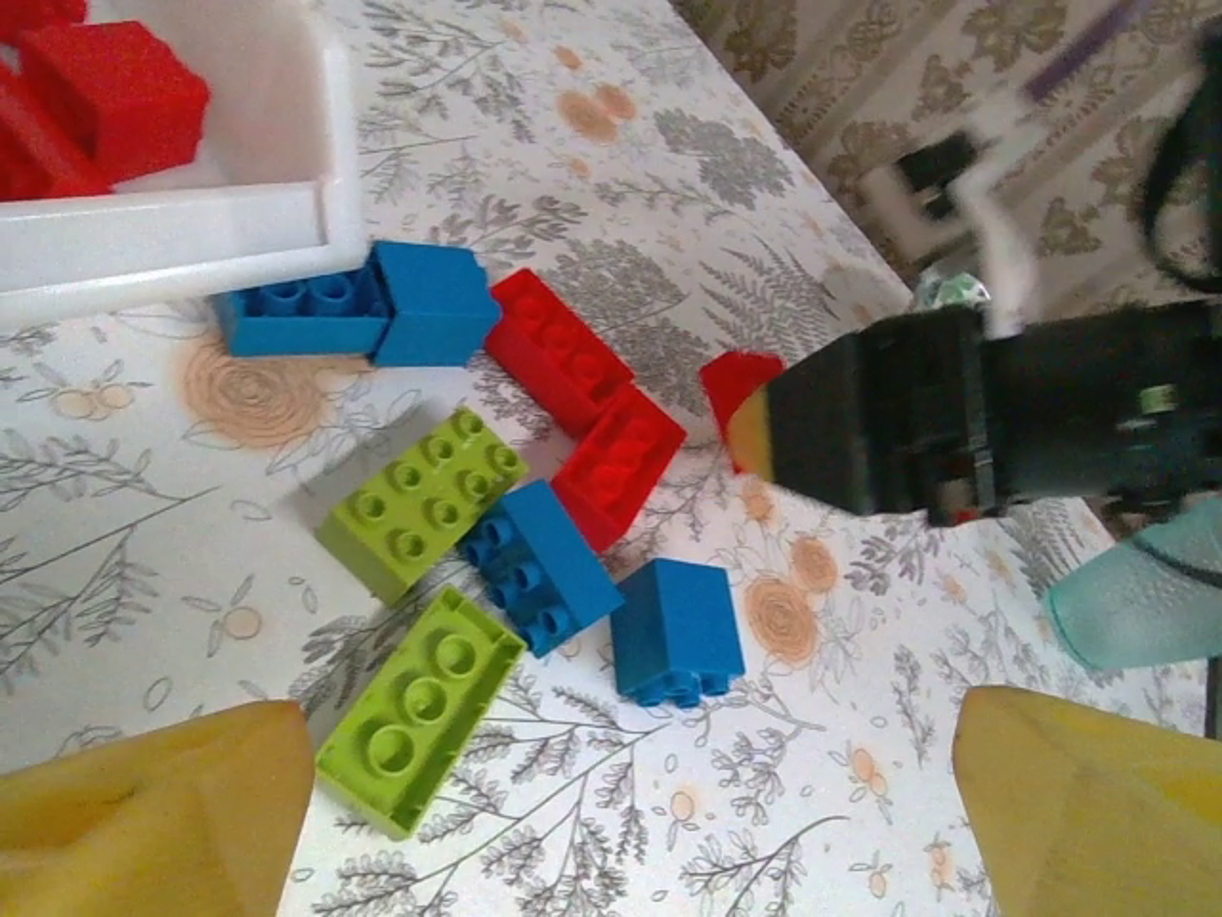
Give me a length estimate for the green brick at (388, 759). Answer in a sentence.
In real life, the green brick at (388, 759) is about 6.4 centimeters long.
Set the gripper width for the blue lego at (554, 587): how wide is it? Answer in a sentence.
In reality, the blue lego at (554, 587) is 3.5 centimeters wide.
How wide is the green brick at (388, 759), for grasping purposes? Answer in a sentence.
The true width of the green brick at (388, 759) is 3.1 centimeters.
What depth does the camera see the green brick at (388, 759) at? Answer in a sentence.
The estimated depth of the green brick at (388, 759) from the camera is 19.6 centimeters.
Determine the distance from the green brick at (388, 759) to the blue brick at (447, 310). Answer in a sentence.
The real-world distance between the green brick at (388, 759) and the blue brick at (447, 310) is approximately 14.3 centimeters.
